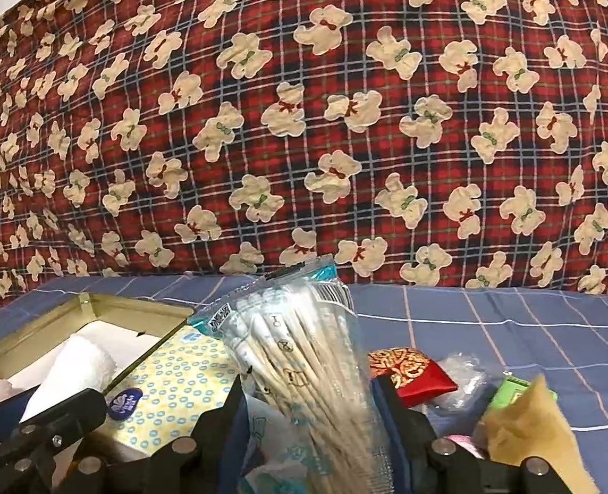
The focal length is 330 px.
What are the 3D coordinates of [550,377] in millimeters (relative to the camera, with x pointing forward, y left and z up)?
(226, -236, -113)

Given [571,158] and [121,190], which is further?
[121,190]

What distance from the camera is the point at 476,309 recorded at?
37.3 centimetres

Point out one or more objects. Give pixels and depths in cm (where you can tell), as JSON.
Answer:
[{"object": "crumpled clear wrapper", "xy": [463, 378]}, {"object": "blue checked cloth", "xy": [573, 336], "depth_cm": 28.5}, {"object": "bear-print plaid blanket", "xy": [307, 119], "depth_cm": 41.0}]

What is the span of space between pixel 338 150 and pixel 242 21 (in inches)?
9.28

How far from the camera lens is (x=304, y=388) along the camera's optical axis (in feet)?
0.31

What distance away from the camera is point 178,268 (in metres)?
0.52

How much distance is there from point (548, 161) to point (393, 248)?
27.8 centimetres

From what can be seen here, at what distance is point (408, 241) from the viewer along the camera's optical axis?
1.479 ft

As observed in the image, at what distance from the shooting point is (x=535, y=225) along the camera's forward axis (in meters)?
0.40

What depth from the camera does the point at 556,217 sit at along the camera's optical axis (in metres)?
0.38

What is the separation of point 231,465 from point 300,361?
4.1cm

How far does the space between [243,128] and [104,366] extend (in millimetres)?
361

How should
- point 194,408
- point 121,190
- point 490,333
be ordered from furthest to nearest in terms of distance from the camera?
point 121,190
point 490,333
point 194,408

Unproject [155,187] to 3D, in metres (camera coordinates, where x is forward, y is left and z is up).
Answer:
(0.467, 0.229, 0.099)

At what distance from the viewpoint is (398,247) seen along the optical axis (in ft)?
1.50

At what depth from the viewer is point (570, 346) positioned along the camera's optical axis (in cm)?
26.8

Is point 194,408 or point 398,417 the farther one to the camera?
point 194,408
